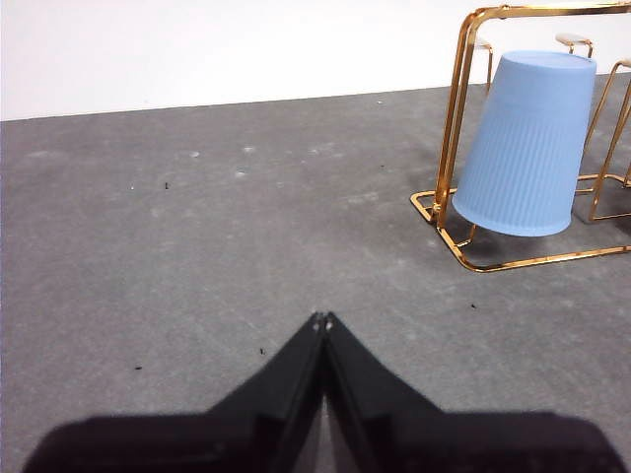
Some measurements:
Prompt: For this image, determine the depth of the rack at 450,148.
Response: That's 35.8 centimeters.

Prompt: Which one is farther, camera-wise: point 53,198 or point 31,430?
Response: Point 53,198 is further away.

Prompt: Depth estimate for point 550,102, please.
Response: That's 27.0 centimeters.

Prompt: Tell me the distance from the viewpoint to point 217,330.
Response: It's about 29.8 centimeters away.

